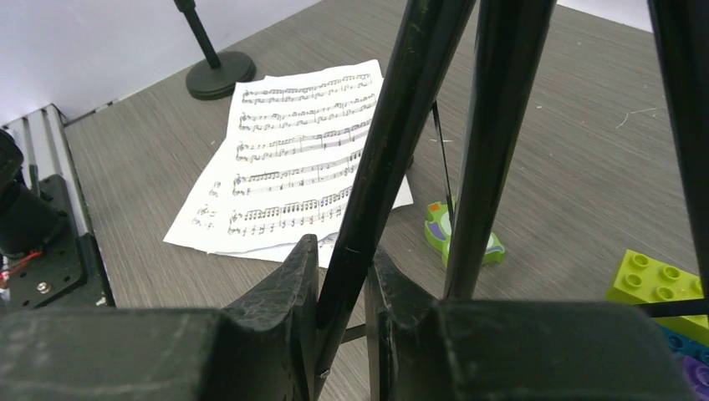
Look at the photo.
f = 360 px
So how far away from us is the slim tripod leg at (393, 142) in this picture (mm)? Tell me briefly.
Somewhere near 94 millimeters.

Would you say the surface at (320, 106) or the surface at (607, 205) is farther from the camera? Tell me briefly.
the surface at (320, 106)

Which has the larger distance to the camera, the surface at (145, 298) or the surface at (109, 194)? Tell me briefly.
The surface at (109, 194) is the more distant one.

